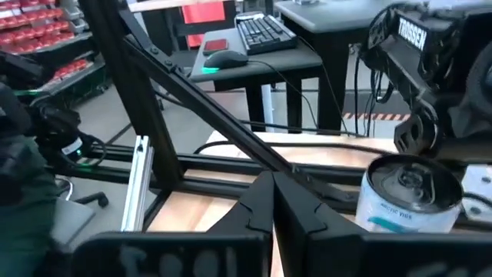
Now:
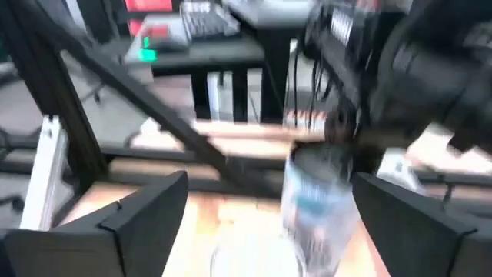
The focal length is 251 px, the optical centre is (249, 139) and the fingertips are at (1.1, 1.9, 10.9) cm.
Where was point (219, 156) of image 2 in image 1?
[285, 166]
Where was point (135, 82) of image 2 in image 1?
[207, 99]
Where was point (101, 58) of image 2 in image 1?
[182, 80]
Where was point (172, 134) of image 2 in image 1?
[238, 144]
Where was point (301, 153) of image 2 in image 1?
[378, 169]
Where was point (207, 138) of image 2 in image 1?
[271, 149]
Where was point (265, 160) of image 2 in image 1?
[329, 169]
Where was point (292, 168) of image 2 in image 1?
[370, 184]
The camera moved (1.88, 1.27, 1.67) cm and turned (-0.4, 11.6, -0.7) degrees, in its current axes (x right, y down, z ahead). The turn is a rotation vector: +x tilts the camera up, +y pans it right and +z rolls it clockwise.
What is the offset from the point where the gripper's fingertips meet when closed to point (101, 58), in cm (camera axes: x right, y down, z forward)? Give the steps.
Match in image 1: (182, 80)
Lens distortion: small, but the shift is too small to rely on once the turn is undone
Depth: about 25.4 cm
Right of the camera: about -15.2 cm
Down from the camera: about -8.3 cm
From the fingertips = (right, down, depth) - fingertips = (-15.2, -8.3, 25.4) - (1.1, 1.9, 10.9) = (-16.3, -10.2, 14.5) cm
Would the fingertips close on that exact spot? no
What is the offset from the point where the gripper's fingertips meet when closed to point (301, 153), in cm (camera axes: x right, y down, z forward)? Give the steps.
Match in image 1: (378, 169)
Lens distortion: small, but the shift is too small to rely on once the turn is undone
Depth: about 17.1 cm
Right of the camera = (x - centre x) * depth / focal length = (301 - 249) * 17.1 / 251 = 3.5 cm
Down from the camera = (y - centre y) * depth / focal length = (153 - 139) * 17.1 / 251 = 1.0 cm
From the fingertips = (right, down, depth) - fingertips = (3.5, 1.0, 17.1) - (1.1, 1.9, 10.9) = (2.4, -0.9, 6.2) cm
Would the fingertips close on that exact spot? no
